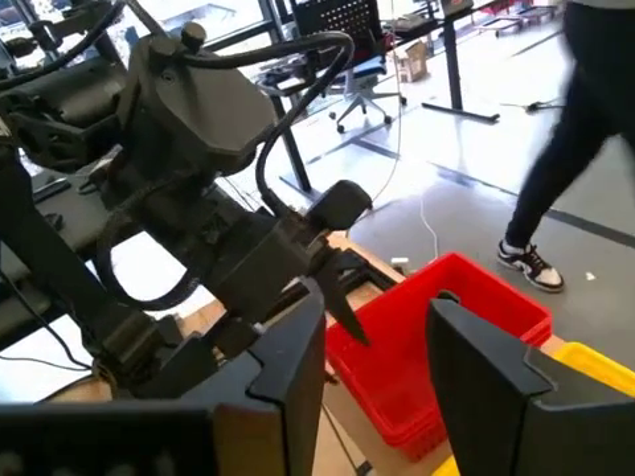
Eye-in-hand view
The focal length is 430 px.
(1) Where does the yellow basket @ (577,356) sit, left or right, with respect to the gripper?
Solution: Right
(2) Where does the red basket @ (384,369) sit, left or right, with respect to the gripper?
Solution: Right
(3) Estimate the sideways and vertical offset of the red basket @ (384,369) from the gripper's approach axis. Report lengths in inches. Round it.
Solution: Right 2in, then down 9in
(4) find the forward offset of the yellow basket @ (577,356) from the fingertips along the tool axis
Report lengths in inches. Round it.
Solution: 6in
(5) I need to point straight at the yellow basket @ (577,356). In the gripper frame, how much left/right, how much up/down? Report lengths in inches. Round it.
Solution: Right 6in, then down 5in
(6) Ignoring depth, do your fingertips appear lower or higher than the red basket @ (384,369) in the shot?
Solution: Higher
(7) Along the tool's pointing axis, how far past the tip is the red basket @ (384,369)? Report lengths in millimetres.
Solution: 274mm
